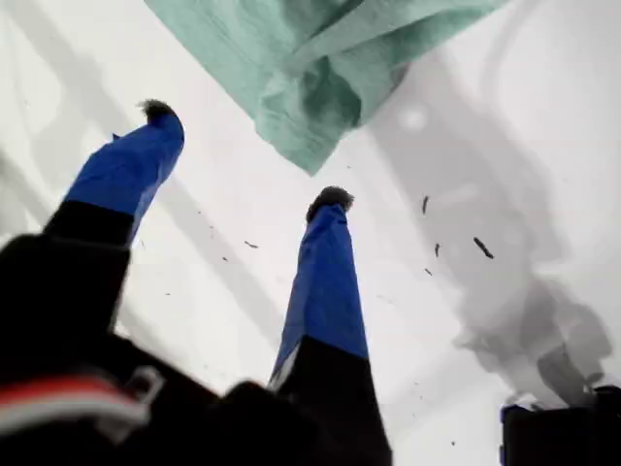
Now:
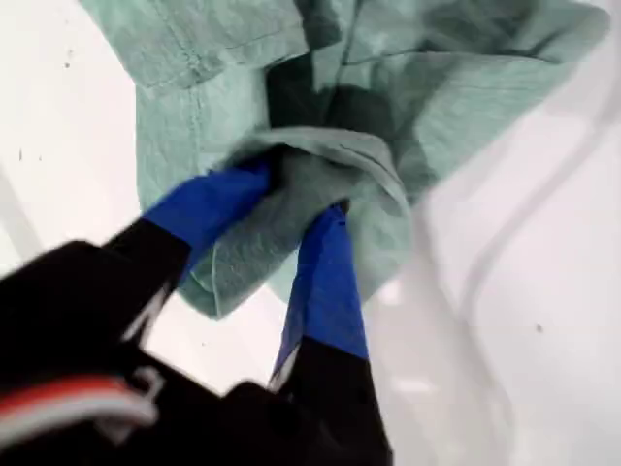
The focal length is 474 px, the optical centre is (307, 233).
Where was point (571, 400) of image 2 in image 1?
out of view
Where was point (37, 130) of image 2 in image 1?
out of view
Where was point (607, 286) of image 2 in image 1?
out of view
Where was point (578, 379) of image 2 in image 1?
out of view
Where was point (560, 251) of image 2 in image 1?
out of view
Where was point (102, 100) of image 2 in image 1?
out of view
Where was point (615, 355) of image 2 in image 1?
out of view
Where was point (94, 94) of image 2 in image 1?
out of view
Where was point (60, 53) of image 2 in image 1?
out of view
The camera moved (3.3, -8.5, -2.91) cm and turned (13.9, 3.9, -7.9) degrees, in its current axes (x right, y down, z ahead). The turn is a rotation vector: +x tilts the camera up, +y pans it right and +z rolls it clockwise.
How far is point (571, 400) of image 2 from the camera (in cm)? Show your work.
Same point in image 1: out of view, so can't triangulate
Depth by eye ≈ 21.6 cm
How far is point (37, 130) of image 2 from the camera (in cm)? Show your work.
Same point in image 1: out of view, so can't triangulate
Depth by eye ≈ 33.2 cm
